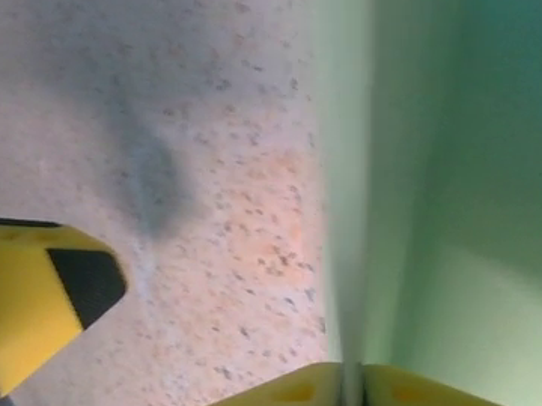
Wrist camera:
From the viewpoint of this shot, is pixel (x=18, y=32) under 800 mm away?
yes

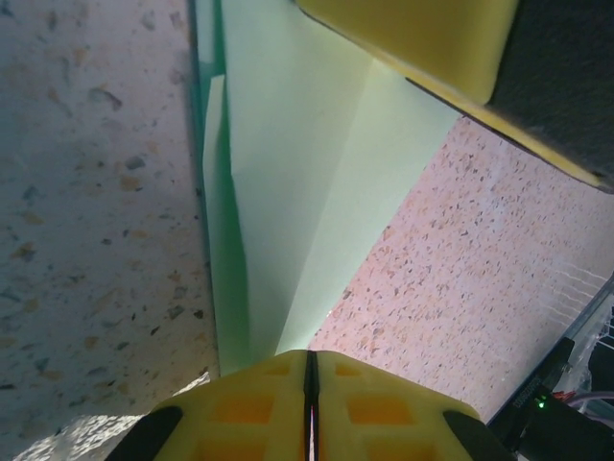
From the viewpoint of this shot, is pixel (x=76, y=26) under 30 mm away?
no

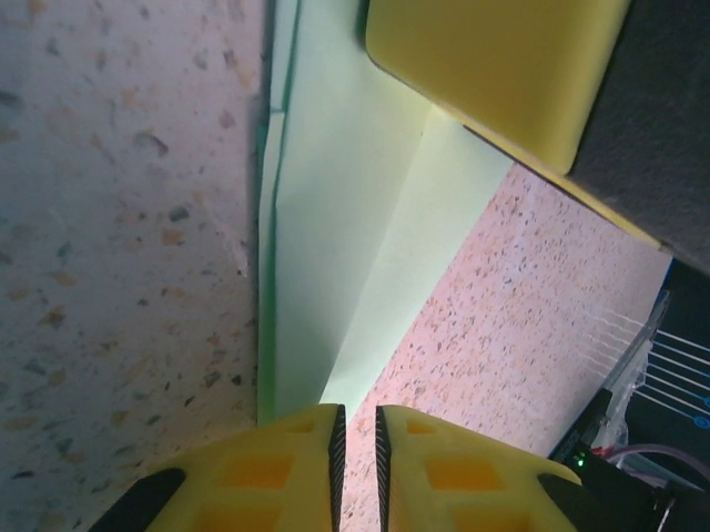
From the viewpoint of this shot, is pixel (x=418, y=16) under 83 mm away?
yes

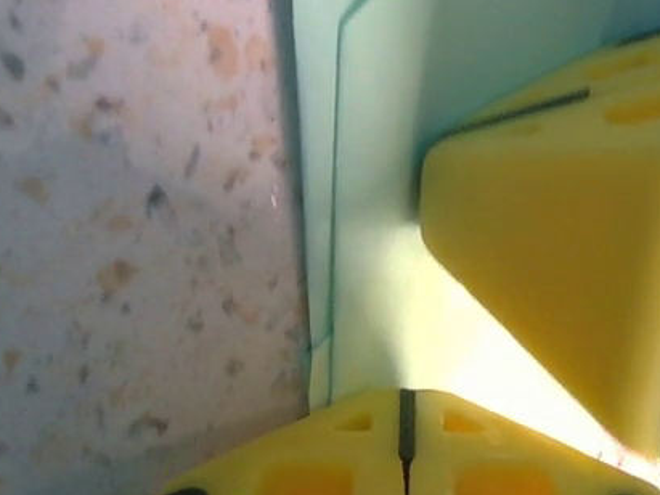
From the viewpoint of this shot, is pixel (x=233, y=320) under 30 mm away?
no

